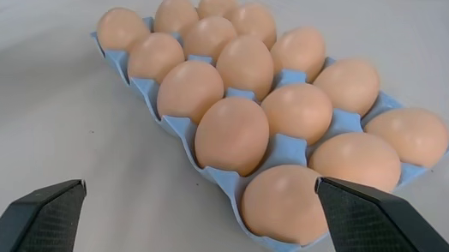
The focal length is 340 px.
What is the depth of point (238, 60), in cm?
22.3
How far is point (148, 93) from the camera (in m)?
0.22
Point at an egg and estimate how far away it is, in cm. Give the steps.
Location: (230, 134)
Opposite edges: (224, 170), (241, 98)
Apparent size = sqrt((241 - 224)^2 + (170 - 98)^2) = 74 px
True size ≈ 4.1 cm
Depth = focal length * true size / apparent size = 340 * 4.1 / 74 = 18.8 cm
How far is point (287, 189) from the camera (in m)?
0.15
